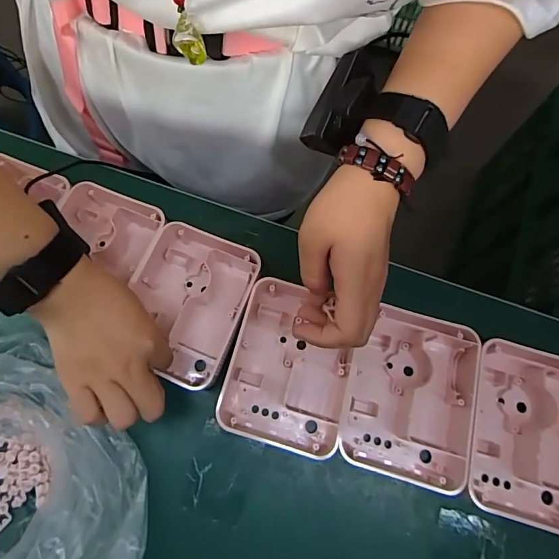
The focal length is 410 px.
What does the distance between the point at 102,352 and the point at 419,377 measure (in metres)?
0.262

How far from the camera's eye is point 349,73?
0.919 feet

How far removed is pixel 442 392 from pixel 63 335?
1.022 feet

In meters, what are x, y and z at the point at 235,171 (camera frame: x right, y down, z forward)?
(-0.043, -0.107, 0.393)

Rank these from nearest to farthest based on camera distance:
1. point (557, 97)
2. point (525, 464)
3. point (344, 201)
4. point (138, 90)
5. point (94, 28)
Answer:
point (344, 201) < point (94, 28) < point (138, 90) < point (525, 464) < point (557, 97)

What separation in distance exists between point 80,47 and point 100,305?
0.650ft

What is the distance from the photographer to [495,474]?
364mm

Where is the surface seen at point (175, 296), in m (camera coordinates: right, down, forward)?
(-0.100, 0.015, 0.398)

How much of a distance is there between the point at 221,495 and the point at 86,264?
217 millimetres

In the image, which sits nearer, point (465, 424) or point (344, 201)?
point (344, 201)

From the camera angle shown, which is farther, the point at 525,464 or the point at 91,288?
the point at 525,464

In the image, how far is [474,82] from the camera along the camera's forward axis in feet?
0.877

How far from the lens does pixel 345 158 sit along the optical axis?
259 millimetres

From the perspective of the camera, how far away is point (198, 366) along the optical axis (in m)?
0.383

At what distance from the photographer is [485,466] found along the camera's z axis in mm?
365

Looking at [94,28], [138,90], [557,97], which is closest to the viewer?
[94,28]

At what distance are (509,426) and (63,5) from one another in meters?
0.477

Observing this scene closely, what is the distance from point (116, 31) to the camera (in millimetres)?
283

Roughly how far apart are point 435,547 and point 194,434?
0.700 feet

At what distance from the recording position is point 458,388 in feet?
1.207

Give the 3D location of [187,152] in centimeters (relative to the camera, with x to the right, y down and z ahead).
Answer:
(-8.6, -11.9, 37.4)

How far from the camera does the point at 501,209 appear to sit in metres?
1.002
